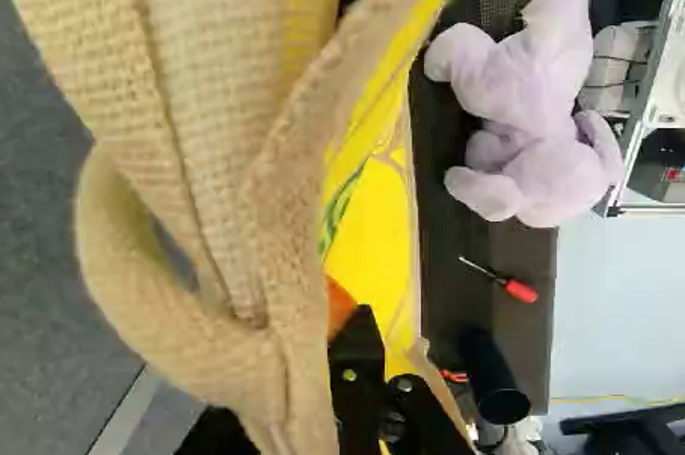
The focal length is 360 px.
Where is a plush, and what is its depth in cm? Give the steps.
Position in the image: (542, 164)
Edge pixels: (505, 37), (545, 226)
Size in pixels = sqrt((545 - 505)^2 + (226 - 37)^2) = 193 px
True size ≈ 24.0 cm
Depth = focal length * true size / size in pixels = 360 * 24.0 / 193 = 44.8 cm
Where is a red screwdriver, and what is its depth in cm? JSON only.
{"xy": [515, 290], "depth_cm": 69.2}
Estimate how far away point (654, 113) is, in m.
0.622
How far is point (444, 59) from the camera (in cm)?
48.9
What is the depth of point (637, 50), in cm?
68.3
